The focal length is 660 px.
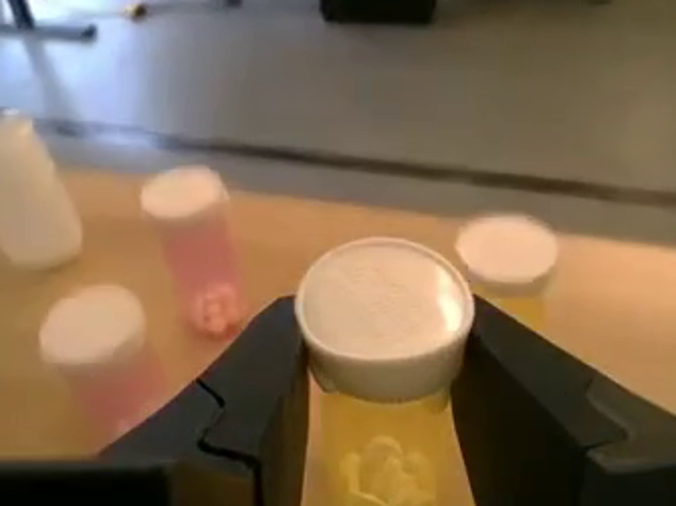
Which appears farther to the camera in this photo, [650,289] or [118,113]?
[118,113]

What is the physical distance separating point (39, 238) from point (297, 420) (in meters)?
0.214

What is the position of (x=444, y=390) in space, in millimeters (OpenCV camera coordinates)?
(15, 19, 95)

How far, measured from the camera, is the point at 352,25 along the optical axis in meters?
2.742

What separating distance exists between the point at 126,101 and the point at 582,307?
2410 millimetres

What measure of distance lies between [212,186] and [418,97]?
2142 mm

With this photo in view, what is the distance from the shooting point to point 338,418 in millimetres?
98

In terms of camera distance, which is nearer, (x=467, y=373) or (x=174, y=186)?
(x=467, y=373)

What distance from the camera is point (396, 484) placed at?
10.9 centimetres

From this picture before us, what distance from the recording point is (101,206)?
30.6 cm

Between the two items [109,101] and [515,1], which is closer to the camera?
[109,101]

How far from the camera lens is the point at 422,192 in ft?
6.181

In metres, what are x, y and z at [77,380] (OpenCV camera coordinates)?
(-0.066, 0.032, 0.165)

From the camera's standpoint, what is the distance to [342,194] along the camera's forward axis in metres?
1.903

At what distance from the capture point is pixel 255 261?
27.0cm

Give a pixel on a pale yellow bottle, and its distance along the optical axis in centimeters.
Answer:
[384,422], 9.6 centimeters

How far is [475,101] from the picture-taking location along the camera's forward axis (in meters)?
2.224

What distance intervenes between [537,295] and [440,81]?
2.266 meters
